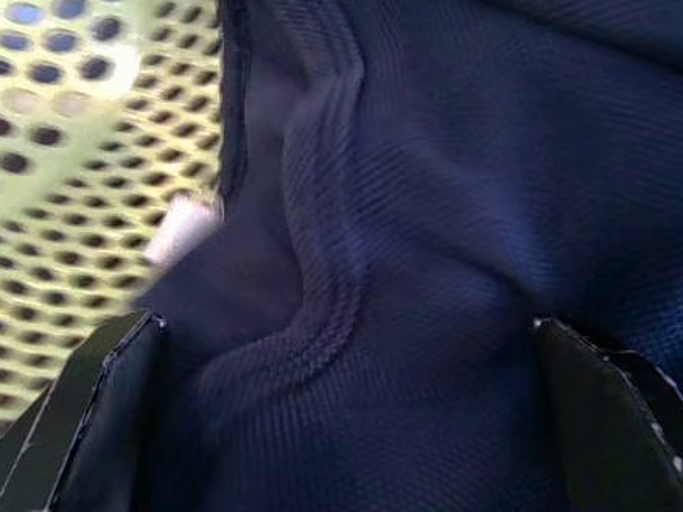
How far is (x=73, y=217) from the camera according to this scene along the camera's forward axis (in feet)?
0.466

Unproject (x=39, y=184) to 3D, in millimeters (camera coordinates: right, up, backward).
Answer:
(-69, 16, -141)

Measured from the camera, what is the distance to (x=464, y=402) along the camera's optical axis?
0.315ft

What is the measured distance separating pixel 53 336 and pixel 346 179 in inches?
3.15

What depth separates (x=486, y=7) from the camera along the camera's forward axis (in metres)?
0.093

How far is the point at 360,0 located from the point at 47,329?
94 millimetres

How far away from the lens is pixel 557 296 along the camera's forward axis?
0.323 ft

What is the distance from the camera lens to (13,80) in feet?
0.459

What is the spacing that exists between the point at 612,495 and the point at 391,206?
0.158 ft

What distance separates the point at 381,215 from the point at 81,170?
0.081 metres

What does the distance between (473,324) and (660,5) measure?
4.9 centimetres

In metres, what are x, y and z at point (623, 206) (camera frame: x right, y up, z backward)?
(0.040, 0.007, -0.092)

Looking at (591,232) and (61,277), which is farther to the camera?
(61,277)

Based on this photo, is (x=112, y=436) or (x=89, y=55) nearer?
(x=112, y=436)

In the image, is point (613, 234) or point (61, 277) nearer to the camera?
point (613, 234)

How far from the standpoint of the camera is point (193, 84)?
0.142 meters

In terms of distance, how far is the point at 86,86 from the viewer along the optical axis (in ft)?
0.465

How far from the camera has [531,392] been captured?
3.89 inches

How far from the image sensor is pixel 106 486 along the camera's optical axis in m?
0.076

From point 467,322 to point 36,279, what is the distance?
9.7 cm

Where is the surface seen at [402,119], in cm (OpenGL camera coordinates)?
(0.9, 2.1, -9.7)
